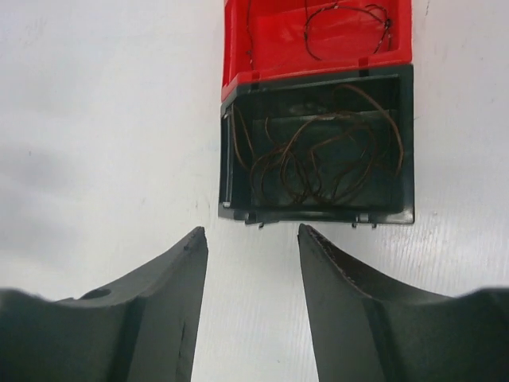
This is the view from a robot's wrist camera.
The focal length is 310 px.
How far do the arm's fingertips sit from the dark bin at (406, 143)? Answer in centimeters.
14.5 centimeters
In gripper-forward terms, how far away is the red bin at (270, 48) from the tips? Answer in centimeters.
26.2 centimeters
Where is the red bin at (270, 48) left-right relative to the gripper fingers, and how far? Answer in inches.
0.7 inches right
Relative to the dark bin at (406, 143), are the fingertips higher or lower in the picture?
lower
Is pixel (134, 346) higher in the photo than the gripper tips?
no
